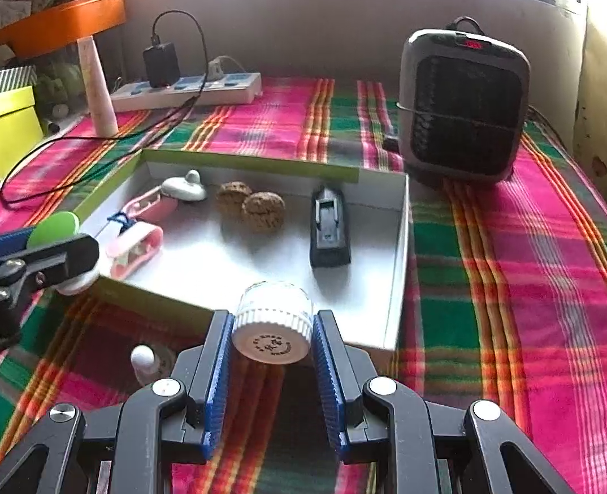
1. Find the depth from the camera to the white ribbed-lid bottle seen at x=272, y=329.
About 10.6 cm
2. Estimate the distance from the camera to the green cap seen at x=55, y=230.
About 13.8 cm
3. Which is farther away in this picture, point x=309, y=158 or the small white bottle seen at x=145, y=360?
Point x=309, y=158
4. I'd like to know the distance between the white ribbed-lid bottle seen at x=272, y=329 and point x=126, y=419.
About 5.3 cm
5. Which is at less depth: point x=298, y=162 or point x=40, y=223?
Point x=40, y=223
